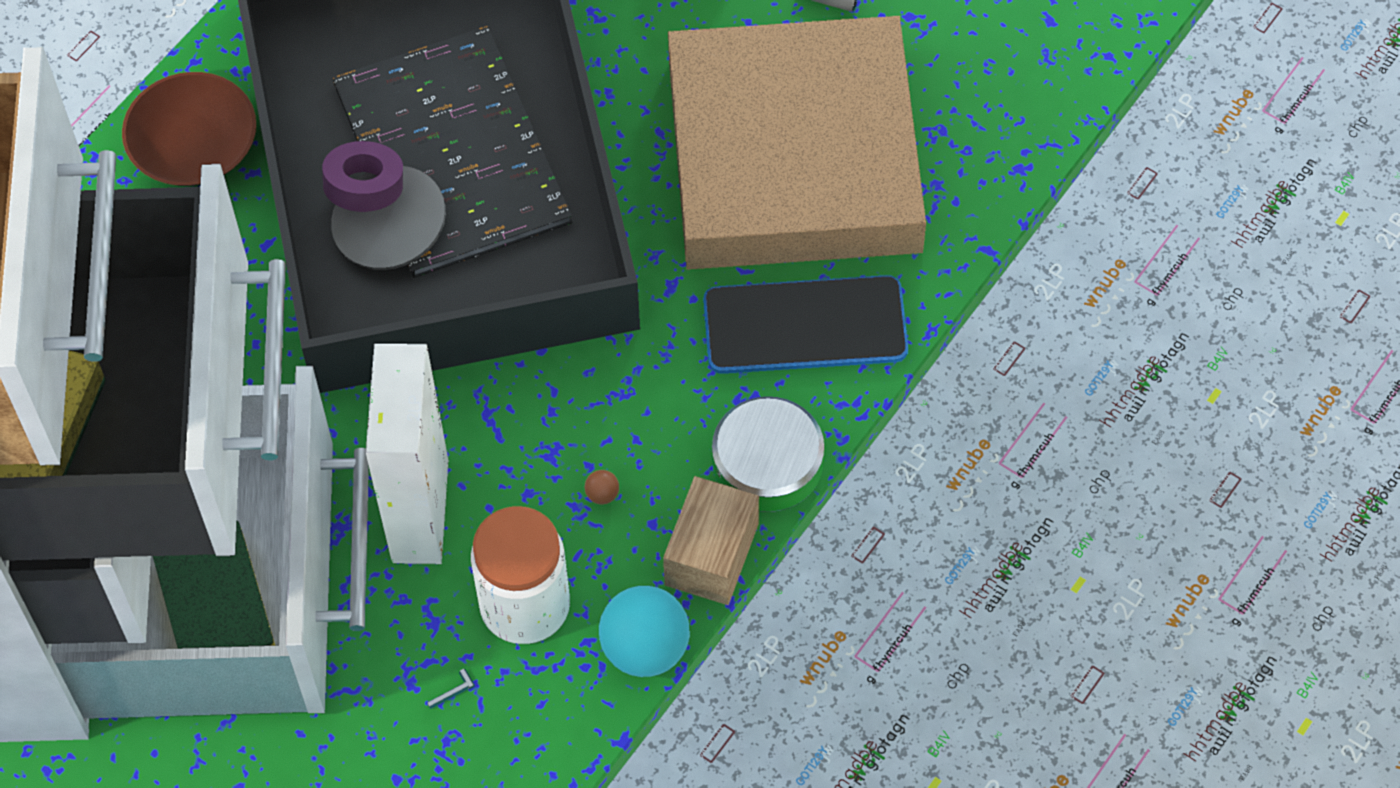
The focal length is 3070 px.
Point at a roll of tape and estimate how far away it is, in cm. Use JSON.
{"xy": [362, 190], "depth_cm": 240.9}
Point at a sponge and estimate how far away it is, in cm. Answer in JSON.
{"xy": [214, 599], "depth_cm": 226.9}
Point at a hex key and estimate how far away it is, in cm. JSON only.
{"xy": [454, 691], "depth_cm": 226.8}
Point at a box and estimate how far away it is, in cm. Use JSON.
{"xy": [407, 453], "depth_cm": 215.5}
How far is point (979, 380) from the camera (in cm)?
337.8
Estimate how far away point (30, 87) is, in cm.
185.7
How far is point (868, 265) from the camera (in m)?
2.44
